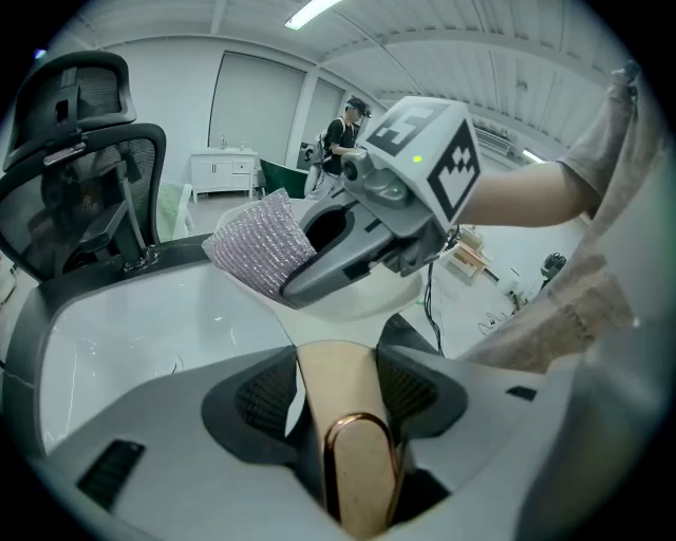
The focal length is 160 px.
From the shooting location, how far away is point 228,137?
2012 millimetres

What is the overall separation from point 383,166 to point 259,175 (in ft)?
10.91

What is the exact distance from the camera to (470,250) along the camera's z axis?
2.27m

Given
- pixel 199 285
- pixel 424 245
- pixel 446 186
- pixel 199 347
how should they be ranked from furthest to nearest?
pixel 199 285, pixel 199 347, pixel 424 245, pixel 446 186

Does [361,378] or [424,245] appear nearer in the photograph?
[361,378]

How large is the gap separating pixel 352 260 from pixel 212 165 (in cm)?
301.6

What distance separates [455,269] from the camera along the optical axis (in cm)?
247.9

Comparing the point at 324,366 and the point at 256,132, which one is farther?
the point at 256,132

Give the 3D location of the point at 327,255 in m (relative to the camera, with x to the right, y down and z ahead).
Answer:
(-0.007, -0.011, 0.130)

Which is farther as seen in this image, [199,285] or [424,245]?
[199,285]

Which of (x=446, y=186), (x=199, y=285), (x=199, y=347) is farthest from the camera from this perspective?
(x=199, y=285)

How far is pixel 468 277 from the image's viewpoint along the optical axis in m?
2.40

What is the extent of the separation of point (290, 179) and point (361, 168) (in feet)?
9.86

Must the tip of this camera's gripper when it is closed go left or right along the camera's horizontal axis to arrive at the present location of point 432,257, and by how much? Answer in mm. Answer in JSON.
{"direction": "right", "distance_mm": 80}

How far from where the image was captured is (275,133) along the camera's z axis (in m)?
2.46

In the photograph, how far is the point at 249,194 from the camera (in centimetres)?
251.8

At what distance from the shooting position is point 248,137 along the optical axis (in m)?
2.23

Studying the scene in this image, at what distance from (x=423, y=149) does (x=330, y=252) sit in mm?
103

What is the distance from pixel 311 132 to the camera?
111.54 inches

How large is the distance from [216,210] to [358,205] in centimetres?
264.9

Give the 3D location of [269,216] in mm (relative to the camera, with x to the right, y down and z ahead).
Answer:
(-53, -42, 118)

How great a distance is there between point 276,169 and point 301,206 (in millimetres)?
2790

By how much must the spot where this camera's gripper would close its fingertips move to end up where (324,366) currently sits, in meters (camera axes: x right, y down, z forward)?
(-0.013, -0.007, -0.042)

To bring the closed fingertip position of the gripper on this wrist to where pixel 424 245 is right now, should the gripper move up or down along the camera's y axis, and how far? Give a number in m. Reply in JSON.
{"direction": "up", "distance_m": 0.073}

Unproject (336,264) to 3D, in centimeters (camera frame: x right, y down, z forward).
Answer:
(0.0, -0.3, 12.5)

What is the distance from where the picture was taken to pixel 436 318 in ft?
4.89

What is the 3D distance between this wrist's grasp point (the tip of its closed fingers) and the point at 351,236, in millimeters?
82
